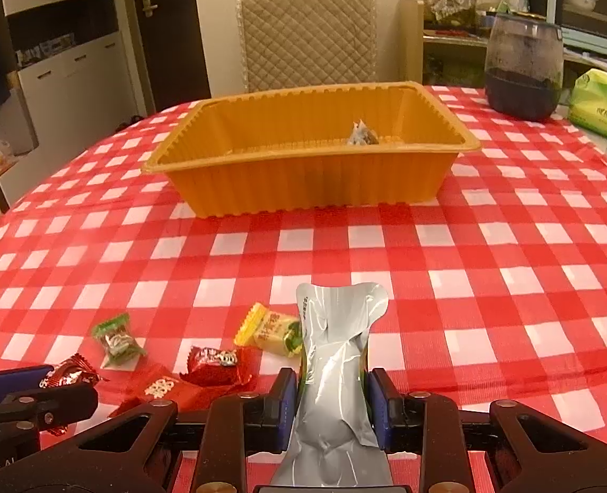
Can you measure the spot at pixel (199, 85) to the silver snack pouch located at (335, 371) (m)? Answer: 3.318 m
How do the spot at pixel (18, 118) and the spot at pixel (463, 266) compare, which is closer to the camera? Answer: The spot at pixel (463, 266)
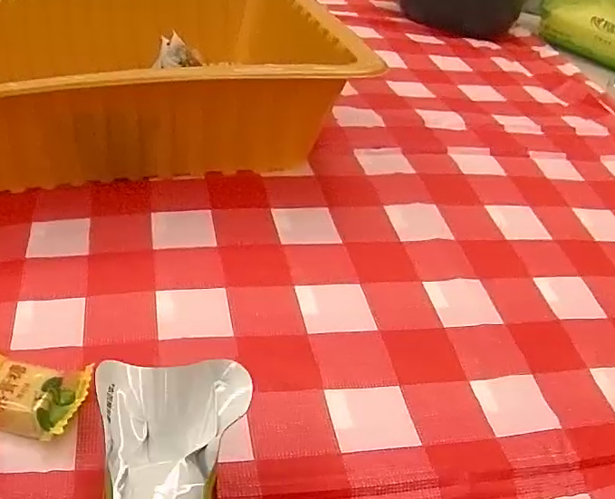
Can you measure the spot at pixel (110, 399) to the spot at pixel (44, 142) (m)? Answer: 0.178 m
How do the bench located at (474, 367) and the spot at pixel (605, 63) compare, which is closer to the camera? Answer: The bench located at (474, 367)
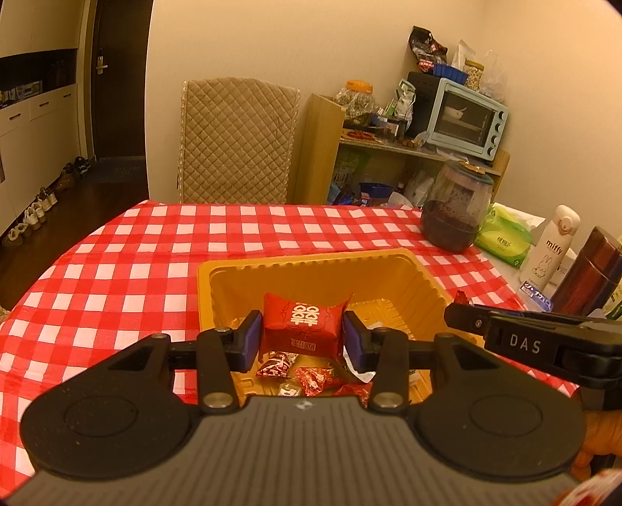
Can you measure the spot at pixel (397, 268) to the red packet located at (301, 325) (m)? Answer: 0.274 m
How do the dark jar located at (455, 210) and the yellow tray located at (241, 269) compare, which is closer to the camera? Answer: The yellow tray
